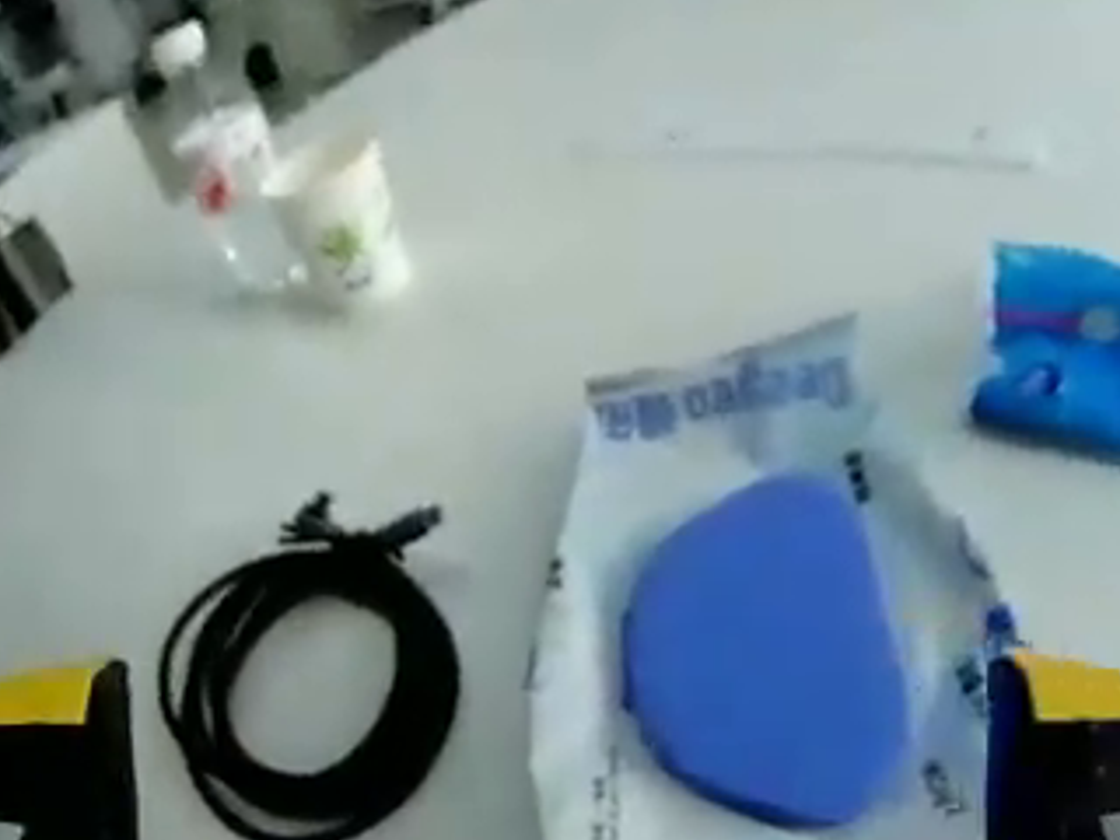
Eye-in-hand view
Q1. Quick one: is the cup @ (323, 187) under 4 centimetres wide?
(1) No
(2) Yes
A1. (1) No

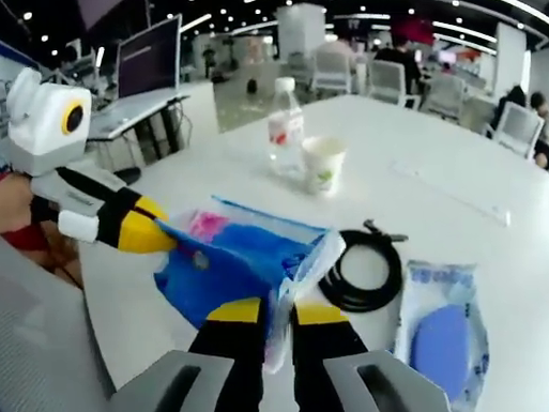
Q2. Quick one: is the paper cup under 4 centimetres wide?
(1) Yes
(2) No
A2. (2) No

